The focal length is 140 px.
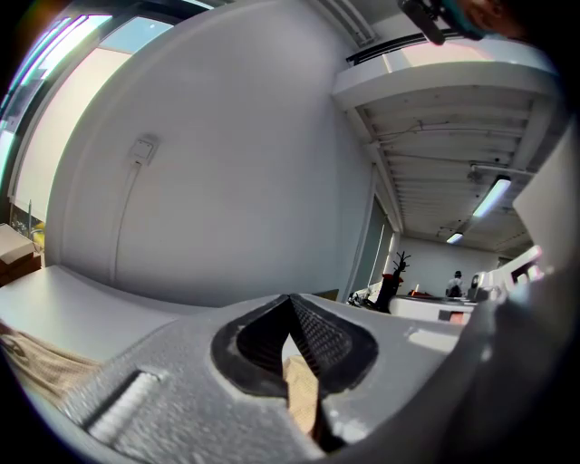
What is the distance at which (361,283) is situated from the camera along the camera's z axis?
7.970 ft

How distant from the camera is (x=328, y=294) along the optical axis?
1219 millimetres

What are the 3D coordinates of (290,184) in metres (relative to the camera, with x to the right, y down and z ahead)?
(0.008, -0.255, 0.755)

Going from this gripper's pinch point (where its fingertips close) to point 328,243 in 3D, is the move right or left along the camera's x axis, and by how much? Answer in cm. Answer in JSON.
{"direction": "right", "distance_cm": 31.5}

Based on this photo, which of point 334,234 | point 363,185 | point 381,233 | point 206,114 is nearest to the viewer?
point 206,114

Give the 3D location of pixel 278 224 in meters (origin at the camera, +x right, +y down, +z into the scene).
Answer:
(-0.057, -0.027, 0.739)

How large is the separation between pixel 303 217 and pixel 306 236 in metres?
0.135

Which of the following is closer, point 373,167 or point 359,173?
point 359,173

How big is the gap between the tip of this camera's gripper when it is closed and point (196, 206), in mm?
540

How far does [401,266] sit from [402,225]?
7.300ft

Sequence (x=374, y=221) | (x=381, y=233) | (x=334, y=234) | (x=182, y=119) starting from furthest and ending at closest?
(x=381, y=233)
(x=374, y=221)
(x=334, y=234)
(x=182, y=119)

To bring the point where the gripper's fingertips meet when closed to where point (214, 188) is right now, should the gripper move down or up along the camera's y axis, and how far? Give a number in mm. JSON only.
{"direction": "up", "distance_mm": 223}

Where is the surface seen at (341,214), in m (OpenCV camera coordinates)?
(0.462, -0.132, 1.163)

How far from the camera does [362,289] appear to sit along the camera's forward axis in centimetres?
255.2

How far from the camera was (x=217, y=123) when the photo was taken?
0.457 meters

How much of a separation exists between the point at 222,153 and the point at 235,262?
0.488 metres

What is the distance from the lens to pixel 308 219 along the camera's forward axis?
0.891 metres

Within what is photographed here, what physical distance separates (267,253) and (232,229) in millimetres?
231

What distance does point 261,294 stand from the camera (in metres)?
0.716

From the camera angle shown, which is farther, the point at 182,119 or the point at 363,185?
the point at 363,185

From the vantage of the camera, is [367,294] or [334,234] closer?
[334,234]

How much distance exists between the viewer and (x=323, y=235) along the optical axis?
1.032 metres

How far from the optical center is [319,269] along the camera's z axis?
106.1 cm

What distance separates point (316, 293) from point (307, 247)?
45.9cm

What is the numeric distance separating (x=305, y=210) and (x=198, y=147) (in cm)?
66.6

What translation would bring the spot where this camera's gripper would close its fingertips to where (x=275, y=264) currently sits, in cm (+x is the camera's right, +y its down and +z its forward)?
(-8.3, 14.7, 65.1)

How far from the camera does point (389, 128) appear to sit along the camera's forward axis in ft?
3.801
